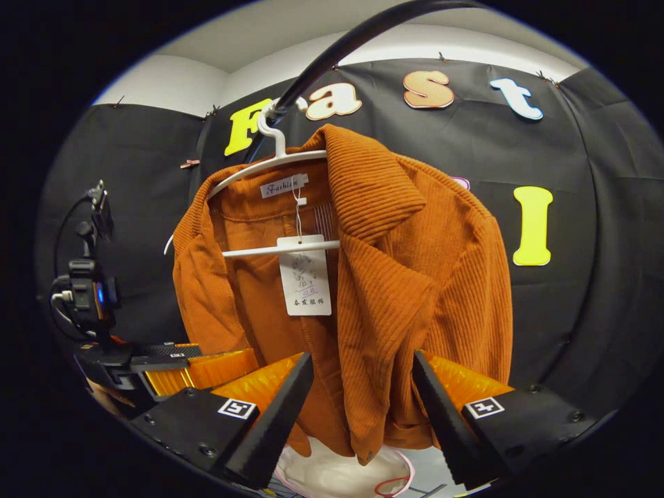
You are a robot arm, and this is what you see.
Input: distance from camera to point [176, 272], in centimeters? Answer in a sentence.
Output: Point [176, 272] is at a depth of 22.3 cm.
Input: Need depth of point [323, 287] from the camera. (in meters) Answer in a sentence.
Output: The depth of point [323, 287] is 0.213 m.
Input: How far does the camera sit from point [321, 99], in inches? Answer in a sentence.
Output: The camera sees point [321, 99] at a depth of 27.7 in.
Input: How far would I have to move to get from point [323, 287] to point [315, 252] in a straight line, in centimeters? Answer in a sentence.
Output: The Euclidean distance from point [323, 287] to point [315, 252] measures 3.9 cm.
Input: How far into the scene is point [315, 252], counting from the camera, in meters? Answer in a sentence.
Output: Point [315, 252] is at a depth of 0.211 m.
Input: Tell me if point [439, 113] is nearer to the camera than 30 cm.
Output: no
